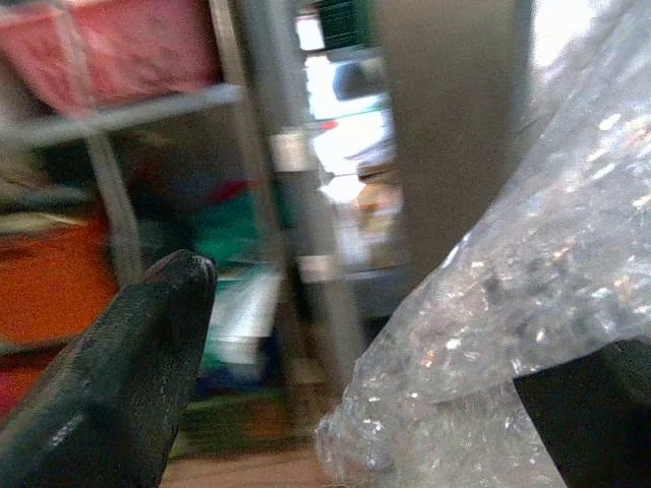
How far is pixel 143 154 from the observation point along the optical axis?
2.702 ft

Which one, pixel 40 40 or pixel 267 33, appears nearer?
pixel 267 33

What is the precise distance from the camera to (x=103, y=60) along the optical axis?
51.6 centimetres

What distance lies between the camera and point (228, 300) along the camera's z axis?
68.1cm

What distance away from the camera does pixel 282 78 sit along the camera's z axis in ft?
1.258

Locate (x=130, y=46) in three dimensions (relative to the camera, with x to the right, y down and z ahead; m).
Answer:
(-0.242, -0.243, 0.508)

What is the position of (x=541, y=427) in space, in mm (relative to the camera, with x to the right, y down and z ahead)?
(45, 39, 84)

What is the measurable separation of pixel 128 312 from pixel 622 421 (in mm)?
80

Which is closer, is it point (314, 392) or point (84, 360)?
point (84, 360)

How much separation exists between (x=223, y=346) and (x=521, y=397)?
602 mm

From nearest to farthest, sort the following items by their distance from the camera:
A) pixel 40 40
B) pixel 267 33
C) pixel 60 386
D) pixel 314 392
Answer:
pixel 60 386
pixel 267 33
pixel 40 40
pixel 314 392

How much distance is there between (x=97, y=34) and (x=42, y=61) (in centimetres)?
8.3

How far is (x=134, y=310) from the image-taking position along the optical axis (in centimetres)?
6.6

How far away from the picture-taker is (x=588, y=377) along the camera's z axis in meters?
0.071

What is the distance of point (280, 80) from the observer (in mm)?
385

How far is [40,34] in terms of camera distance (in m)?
0.490

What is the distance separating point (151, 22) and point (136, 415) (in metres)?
0.548

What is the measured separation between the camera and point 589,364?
71 millimetres

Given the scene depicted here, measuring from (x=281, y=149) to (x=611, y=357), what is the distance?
1.235ft

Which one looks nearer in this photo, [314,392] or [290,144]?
[290,144]

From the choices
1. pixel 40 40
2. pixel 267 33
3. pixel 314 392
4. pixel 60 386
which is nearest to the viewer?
pixel 60 386

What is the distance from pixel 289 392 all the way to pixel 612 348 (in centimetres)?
82.3

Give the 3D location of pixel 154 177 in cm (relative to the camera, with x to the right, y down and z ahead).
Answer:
(-35.4, -13.2, 84.9)
